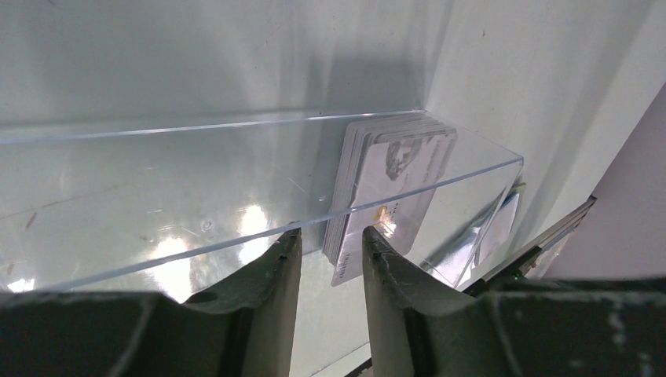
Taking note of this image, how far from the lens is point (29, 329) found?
0.03 metres

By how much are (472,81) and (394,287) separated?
17.4cm

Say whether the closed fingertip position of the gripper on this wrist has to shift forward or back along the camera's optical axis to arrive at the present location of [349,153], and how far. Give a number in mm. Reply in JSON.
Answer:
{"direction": "forward", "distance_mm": 21}

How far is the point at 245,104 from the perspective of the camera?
0.13 metres

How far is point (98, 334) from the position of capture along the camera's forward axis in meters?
0.03

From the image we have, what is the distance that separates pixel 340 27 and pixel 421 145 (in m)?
0.07

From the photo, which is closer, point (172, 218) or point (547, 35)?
point (172, 218)

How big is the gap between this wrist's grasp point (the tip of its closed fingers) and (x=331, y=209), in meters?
0.04

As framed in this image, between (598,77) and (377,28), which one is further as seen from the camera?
(598,77)

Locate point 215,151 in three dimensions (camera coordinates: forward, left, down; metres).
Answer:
(0.132, 0.047, -0.015)

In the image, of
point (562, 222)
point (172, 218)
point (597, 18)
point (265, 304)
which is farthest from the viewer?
point (562, 222)

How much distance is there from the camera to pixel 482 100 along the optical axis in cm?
22.9

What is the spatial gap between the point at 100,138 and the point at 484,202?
1.040ft

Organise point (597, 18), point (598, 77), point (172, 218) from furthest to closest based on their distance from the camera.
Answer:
1. point (598, 77)
2. point (597, 18)
3. point (172, 218)

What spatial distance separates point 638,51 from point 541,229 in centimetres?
28.5

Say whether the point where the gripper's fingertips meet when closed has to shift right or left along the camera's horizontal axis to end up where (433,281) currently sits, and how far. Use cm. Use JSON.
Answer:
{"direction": "right", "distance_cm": 2.7}

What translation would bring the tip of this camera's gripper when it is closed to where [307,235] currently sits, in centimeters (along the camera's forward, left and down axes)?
(4.4, 1.4, 0.7)

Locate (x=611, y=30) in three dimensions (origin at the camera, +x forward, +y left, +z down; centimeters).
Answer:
(29.1, -24.0, -13.8)

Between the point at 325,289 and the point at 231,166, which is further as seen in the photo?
the point at 325,289

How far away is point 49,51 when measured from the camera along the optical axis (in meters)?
0.09

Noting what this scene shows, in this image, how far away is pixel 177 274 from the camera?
6.05 inches

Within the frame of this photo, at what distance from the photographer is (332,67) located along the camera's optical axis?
0.14 m

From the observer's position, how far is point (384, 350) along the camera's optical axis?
79 mm

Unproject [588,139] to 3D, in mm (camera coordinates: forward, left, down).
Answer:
(433, -328, -64)

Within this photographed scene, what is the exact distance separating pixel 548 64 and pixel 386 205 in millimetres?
193

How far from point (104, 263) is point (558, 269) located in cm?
93.4

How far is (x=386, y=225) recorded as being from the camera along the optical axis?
0.601ft
